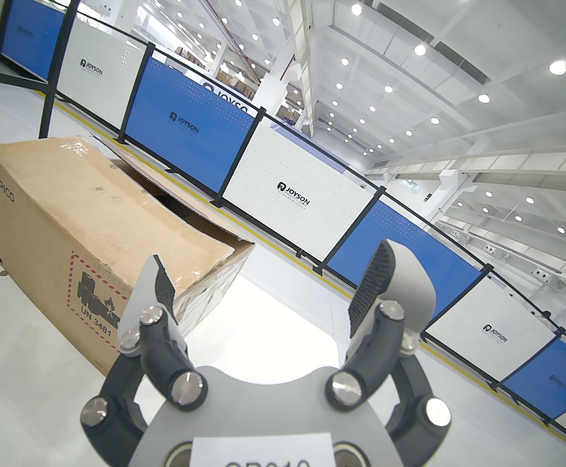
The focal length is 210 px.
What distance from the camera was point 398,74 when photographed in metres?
5.021

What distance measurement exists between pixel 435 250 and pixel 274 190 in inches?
76.89

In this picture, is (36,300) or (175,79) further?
(175,79)

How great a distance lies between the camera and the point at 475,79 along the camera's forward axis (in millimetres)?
4109

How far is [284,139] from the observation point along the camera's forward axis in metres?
2.312

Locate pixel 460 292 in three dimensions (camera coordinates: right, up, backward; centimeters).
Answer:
(218.6, -67.1, -240.4)

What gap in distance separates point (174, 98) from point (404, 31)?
5036 mm

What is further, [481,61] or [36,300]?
[481,61]

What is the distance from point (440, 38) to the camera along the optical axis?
369.6 cm

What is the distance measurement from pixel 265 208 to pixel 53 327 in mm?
2350

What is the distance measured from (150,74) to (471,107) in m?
6.770

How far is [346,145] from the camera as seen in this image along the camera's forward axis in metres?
7.292

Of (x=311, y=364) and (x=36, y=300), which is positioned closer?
(x=36, y=300)

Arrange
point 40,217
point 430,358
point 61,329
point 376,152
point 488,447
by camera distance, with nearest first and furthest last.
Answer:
point 40,217
point 61,329
point 488,447
point 430,358
point 376,152

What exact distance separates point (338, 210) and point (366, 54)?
16.909 feet

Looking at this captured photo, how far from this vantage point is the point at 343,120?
7074mm

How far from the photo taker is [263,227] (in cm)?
262.6

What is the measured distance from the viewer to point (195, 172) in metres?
2.501

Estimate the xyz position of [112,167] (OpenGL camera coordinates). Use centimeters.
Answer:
(-23.0, 9.4, -29.4)

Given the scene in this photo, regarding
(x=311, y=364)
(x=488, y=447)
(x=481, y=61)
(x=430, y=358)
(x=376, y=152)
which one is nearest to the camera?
(x=311, y=364)

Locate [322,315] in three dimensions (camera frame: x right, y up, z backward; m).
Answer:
(0.393, -0.679, -1.793)

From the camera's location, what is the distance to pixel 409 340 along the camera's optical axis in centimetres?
8.0

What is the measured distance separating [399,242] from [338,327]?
127.8 centimetres
